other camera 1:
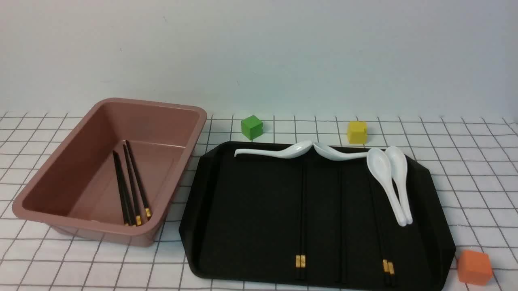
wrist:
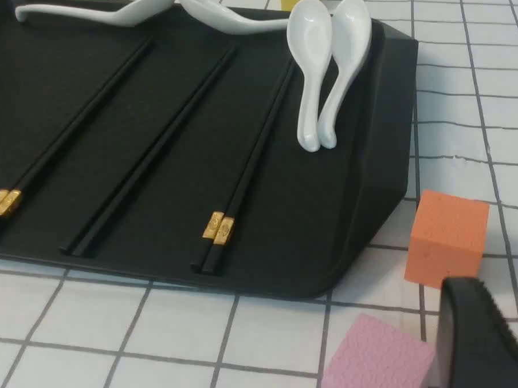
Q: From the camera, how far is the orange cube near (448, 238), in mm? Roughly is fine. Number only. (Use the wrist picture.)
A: 253
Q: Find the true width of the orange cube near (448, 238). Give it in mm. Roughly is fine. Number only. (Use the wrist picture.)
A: 35
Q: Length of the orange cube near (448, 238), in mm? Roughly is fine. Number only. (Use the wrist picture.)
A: 48
